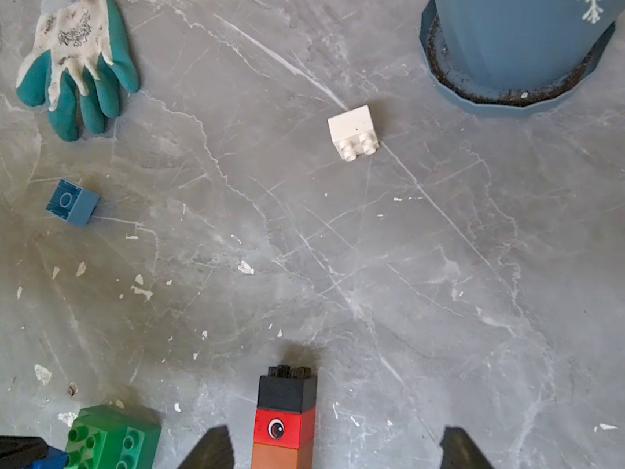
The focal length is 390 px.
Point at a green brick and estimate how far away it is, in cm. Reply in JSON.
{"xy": [113, 440], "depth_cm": 27.8}
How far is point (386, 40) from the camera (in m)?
0.345
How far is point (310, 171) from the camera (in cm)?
33.2
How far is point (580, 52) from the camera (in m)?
0.243
